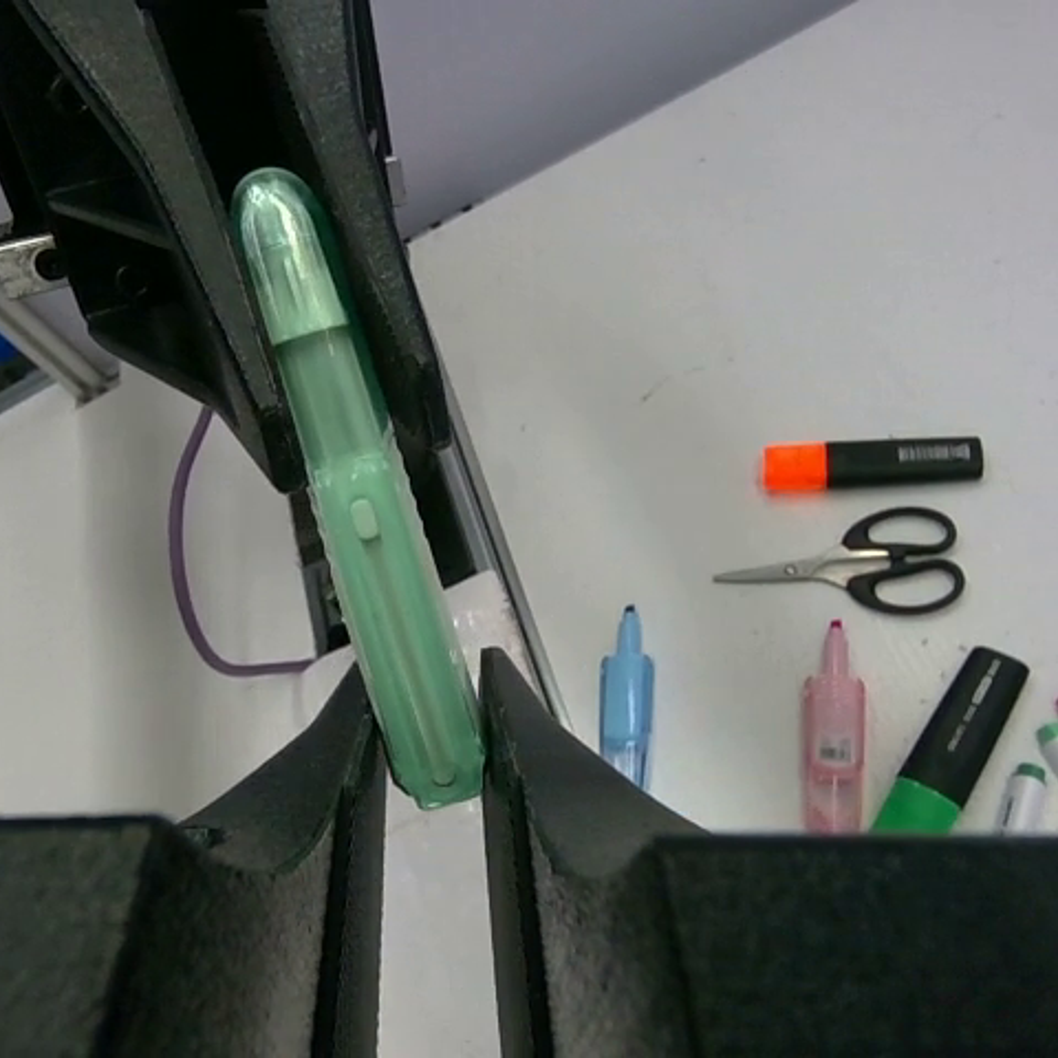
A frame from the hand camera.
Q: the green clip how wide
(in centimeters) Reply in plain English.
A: Just about 1.2 centimeters.
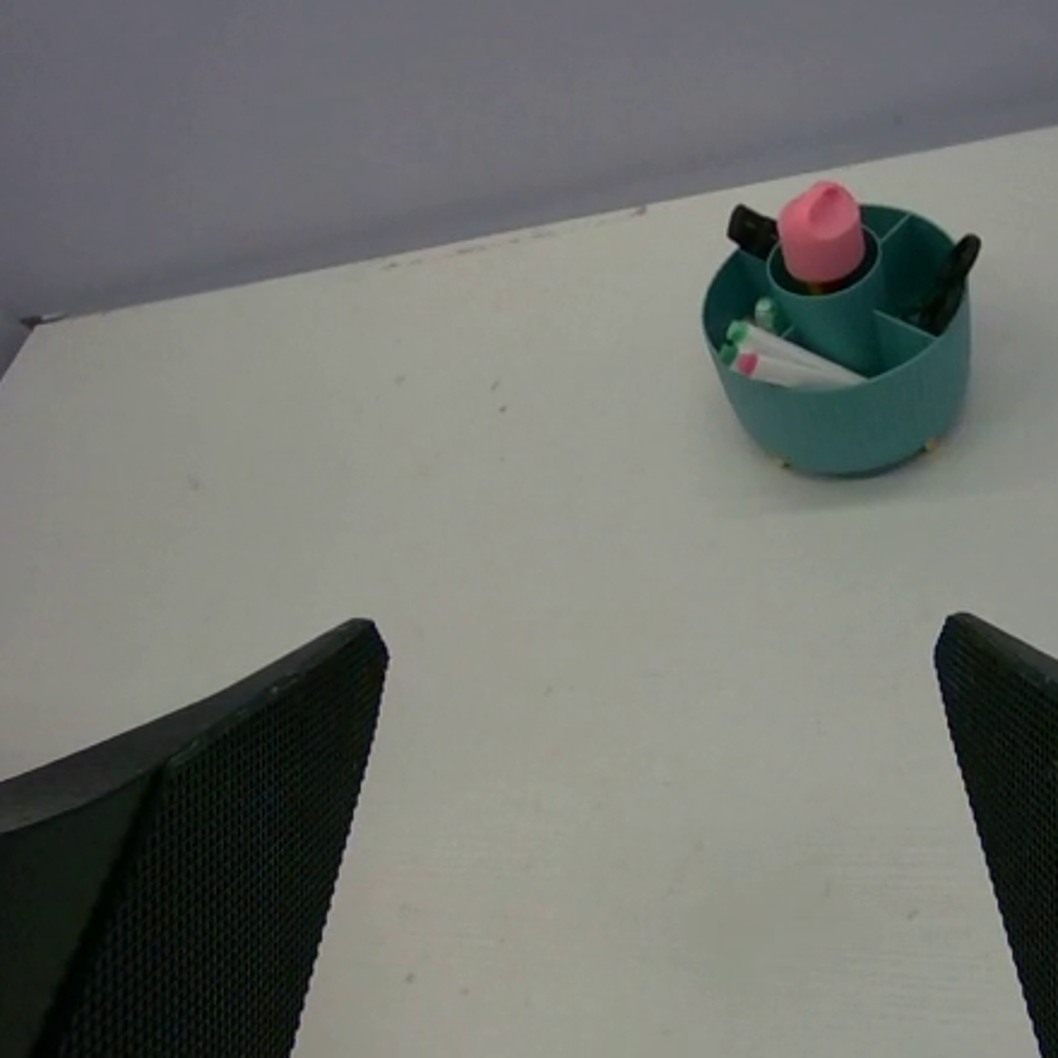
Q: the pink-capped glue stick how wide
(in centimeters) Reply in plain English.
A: Just about 4.1 centimeters.
